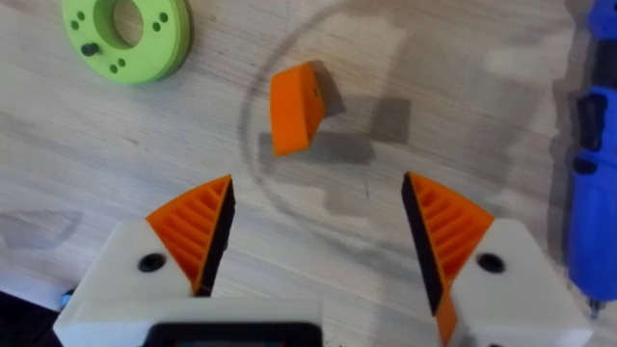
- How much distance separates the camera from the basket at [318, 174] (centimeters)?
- no basket in view
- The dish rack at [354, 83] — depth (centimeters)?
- dish rack not visible
- Give a pixel on an orange ribbed wedge, and its distance along the optical axis in centimeters.
- [293, 106], 18.8 cm
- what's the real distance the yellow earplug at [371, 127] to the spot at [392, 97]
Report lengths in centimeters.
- yellow earplug not visible
